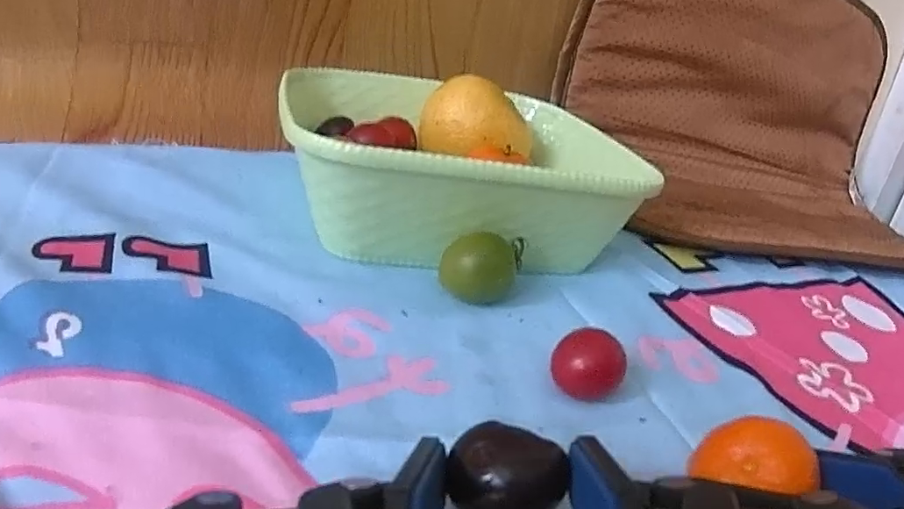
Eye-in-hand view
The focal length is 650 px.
- Trimming one side off the image so that the blue cartoon cloth seen at (45, 346) stays in, which side goes, the right or left?
(A) right
(B) left
- A
- To centre the blue cartoon cloth seen at (45, 346) in the frame, would a right or left pan of the camera help?
(A) left
(B) right
- A
- Which image direction, right or left, takes a centred tool away from the brown cushion seen at (712, 52)?
(A) right
(B) left
- B
